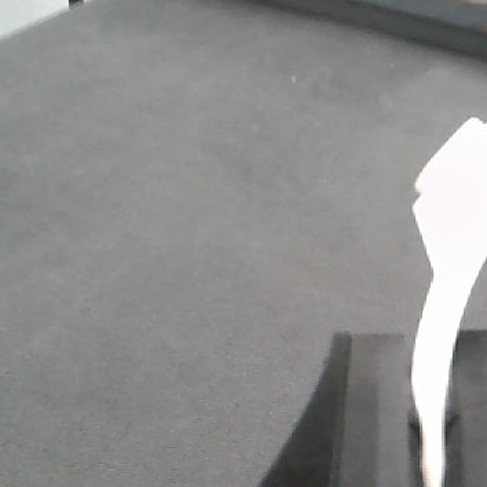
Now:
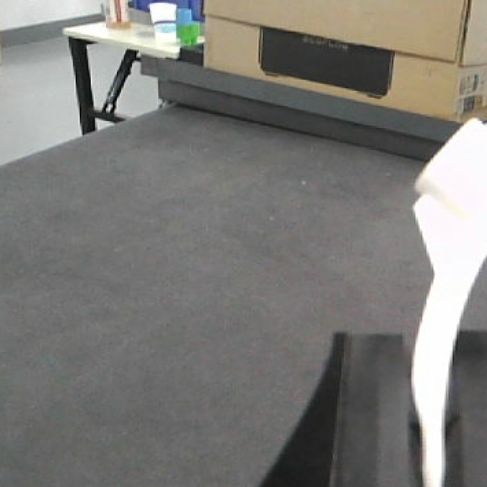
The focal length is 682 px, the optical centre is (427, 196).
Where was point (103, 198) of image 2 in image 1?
[64, 103]
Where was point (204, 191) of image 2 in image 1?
[178, 92]
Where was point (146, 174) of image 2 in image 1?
[113, 69]
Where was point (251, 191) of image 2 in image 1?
[232, 91]
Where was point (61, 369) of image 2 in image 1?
[8, 333]
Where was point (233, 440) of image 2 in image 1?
[201, 426]
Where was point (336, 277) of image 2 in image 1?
[326, 204]
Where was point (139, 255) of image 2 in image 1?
[102, 179]
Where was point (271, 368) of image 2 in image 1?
[248, 328]
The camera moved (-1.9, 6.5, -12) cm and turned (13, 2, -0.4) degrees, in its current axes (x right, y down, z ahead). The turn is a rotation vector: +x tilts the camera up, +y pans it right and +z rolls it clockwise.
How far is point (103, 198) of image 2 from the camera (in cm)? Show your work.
Match in image 1: (64, 103)
Lens distortion: small
Corrected for the turn = (64, 103) rotated by (-13, -2, 0.4) degrees = (35, 256)
Disparity in x = 35 - 103 = -68 px
Pixels from centre = 35 - 427 = -392 px
Depth = (focal length × move right - pixels from centre × move ahead) / disparity = (682 × (-1.9) - (-392) × (-12)) / (-68) = (-1295.8 - 4704) / (-68) = -5999.8 / (-68) = 88.2 cm
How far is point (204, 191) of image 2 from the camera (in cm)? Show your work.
Match in image 1: (178, 92)
Lens distortion: small
Corrected for the turn = (178, 92) rotated by (-13, -2, 0.4) degrees = (153, 245)
Disparity in y = 245 - 191 = 54 px
Pixels from centre = 245 - 196 = 49 px
Depth = (focal length × move down - pixels from centre × move ahead) / disparity = (682 × 6.5 - 49 × (-12)) / 54 = (4433 - (-588)) / 54 = 5021 / 54 = 93.0 cm
